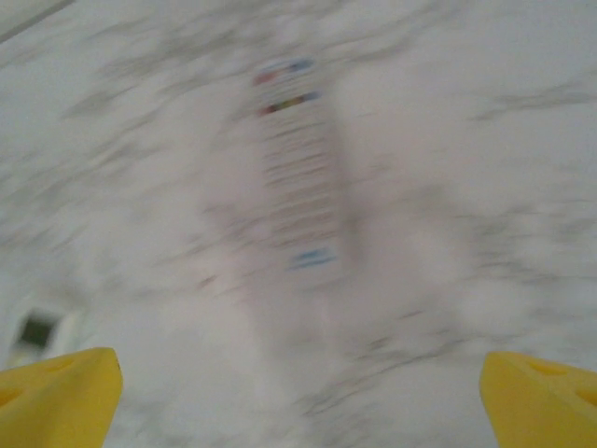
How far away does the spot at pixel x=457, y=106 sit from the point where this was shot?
253 mm from the camera.
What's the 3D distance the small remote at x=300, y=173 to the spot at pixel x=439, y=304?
Roughly 121 mm.
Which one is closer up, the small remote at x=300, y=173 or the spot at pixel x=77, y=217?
It looks like the small remote at x=300, y=173 is nearer.
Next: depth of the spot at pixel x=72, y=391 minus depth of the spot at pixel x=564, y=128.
Roughly -152 mm.
